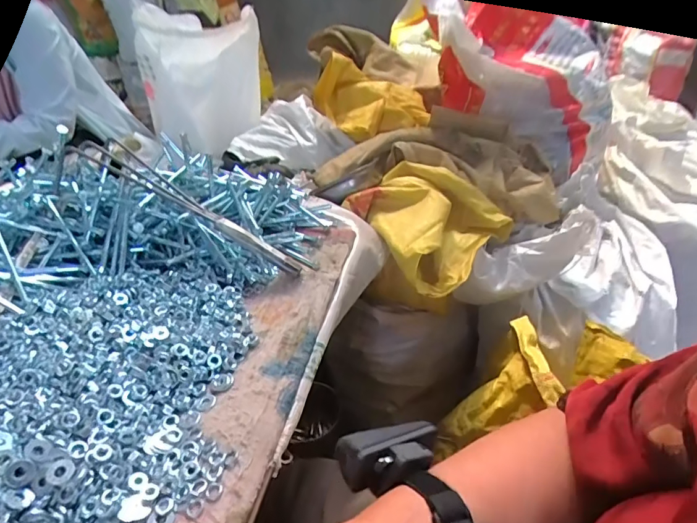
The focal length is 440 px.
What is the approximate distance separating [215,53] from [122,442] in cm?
95.4

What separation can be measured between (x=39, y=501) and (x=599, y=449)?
39.4 centimetres

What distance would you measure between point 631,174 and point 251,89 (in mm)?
948

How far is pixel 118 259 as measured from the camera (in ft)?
1.654

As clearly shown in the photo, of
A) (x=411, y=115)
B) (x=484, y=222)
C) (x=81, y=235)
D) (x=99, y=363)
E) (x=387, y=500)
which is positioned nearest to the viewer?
(x=387, y=500)

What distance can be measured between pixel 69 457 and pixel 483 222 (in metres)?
0.622

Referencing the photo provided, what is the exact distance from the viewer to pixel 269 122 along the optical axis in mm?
999

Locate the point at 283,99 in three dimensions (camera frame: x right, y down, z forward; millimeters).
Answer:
(-146, -365, 995)

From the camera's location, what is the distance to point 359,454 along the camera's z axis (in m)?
0.284

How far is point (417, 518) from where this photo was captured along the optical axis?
0.249 meters

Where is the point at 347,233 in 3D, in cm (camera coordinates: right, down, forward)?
(-0.1, -3.8, 60.1)

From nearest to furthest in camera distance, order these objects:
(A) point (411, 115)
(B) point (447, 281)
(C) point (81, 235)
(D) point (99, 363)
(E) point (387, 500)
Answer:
(E) point (387, 500) < (D) point (99, 363) < (C) point (81, 235) < (B) point (447, 281) < (A) point (411, 115)

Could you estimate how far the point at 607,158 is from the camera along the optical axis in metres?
1.084

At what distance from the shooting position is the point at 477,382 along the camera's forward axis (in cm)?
90.3

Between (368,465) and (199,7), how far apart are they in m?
2.138

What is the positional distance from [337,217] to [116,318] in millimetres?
311

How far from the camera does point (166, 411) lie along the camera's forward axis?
395 millimetres

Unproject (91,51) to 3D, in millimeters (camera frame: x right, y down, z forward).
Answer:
(-1281, -1047, 2190)

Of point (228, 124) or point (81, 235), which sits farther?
point (228, 124)

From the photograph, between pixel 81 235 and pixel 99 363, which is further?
pixel 81 235

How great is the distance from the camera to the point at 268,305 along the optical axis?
1.649 feet

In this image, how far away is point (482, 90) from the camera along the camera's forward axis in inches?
34.88
